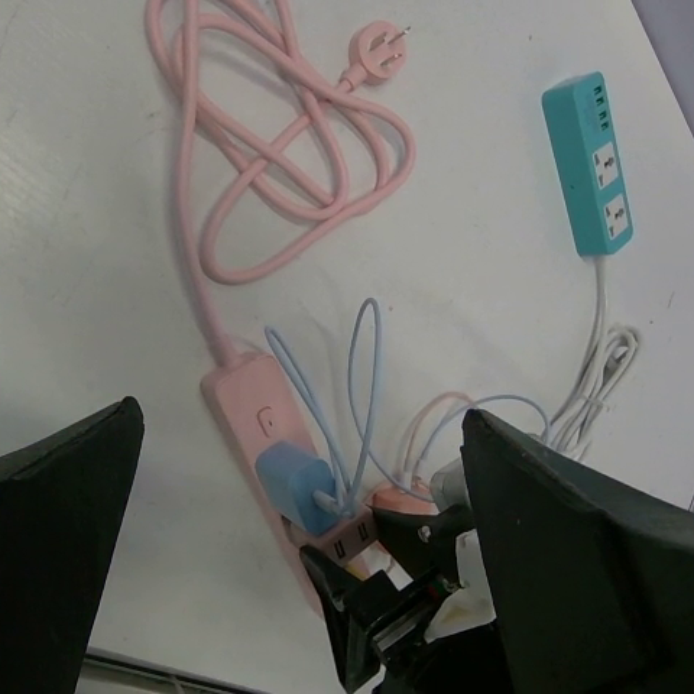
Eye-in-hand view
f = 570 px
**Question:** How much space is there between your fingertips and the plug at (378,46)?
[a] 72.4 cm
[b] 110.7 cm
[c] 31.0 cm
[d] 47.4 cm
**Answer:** [c] 31.0 cm

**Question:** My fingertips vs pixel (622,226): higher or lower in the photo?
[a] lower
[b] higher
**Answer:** [a] lower

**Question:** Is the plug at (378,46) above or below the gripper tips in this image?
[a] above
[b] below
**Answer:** [a] above

